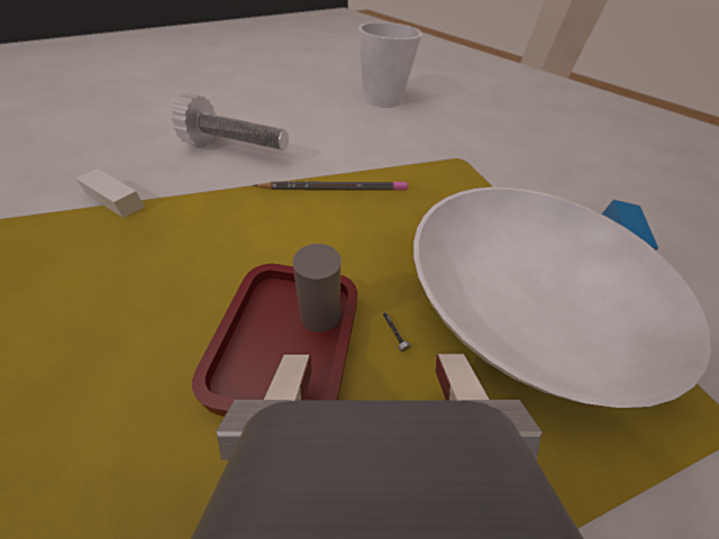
Vertical end effector aim correction toward the bolt at (202, 122) (wrist cam): up
the pencil from gripper fingertips (cm): 18.5
the block at (110, 192) in-plane TCP correction (cm): 20.5 to the left, then 7.8 up
wrist image vertical delta from the tool axis to the cylinder (cm): 3.7 up
sideways move to the tray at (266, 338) (cm): 6.3 to the left
